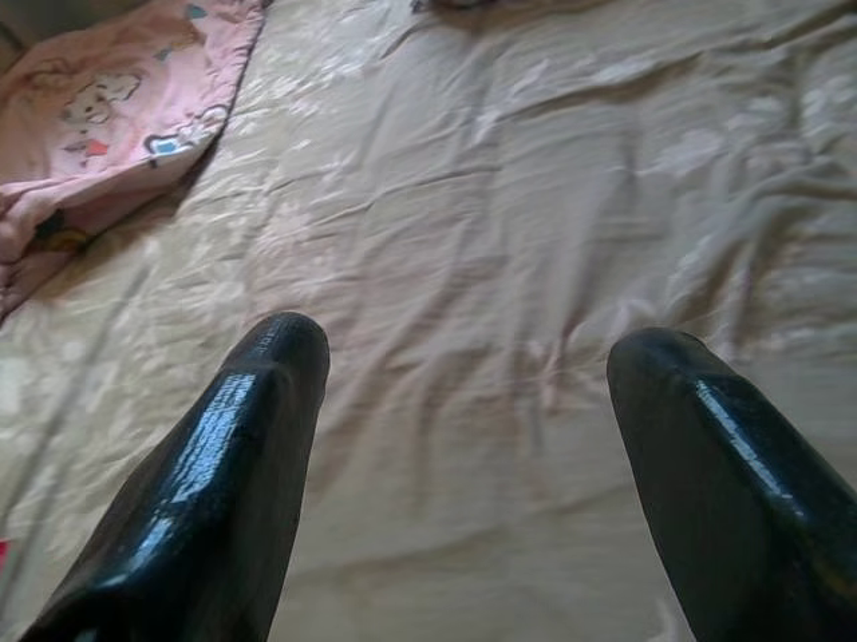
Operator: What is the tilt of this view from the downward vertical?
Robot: 40°
